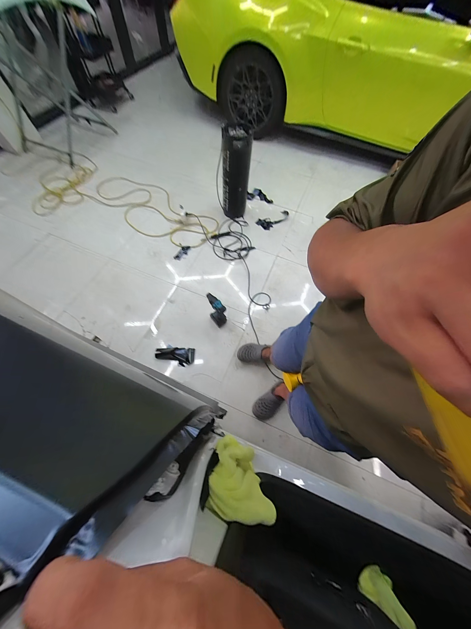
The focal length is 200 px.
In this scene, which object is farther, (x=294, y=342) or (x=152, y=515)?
(x=294, y=342)

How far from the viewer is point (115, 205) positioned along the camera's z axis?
6.612ft

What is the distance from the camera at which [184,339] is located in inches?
53.73

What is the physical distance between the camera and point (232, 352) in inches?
53.32

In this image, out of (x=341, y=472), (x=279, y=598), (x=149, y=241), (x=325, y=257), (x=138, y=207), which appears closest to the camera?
(x=325, y=257)

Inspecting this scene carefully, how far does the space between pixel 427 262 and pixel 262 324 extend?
1371mm

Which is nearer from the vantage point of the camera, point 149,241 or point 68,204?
point 149,241

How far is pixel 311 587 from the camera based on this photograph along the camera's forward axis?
49.2cm

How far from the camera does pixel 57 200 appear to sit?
1.905 metres

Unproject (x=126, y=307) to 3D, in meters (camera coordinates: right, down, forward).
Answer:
(-0.787, -0.049, 1.446)

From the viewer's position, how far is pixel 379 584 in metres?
0.609

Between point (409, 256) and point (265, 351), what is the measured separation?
118.8 cm

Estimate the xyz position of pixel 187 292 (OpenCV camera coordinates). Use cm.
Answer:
(-37.1, -17.1, 154.9)

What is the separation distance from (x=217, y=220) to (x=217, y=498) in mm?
1920

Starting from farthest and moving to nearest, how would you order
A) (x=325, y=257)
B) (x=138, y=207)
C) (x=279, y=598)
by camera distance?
1. (x=138, y=207)
2. (x=279, y=598)
3. (x=325, y=257)

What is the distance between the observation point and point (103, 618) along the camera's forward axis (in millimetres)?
70

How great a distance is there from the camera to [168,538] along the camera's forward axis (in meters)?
0.161

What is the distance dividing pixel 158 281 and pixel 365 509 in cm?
169.5

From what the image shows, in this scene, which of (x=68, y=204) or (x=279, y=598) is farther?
(x=68, y=204)

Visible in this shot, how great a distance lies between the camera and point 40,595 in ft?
0.245

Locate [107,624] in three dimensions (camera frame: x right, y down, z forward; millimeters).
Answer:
(-44, 107, 69)

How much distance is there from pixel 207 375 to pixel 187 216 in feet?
4.759

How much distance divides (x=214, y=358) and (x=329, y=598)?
3.292 feet
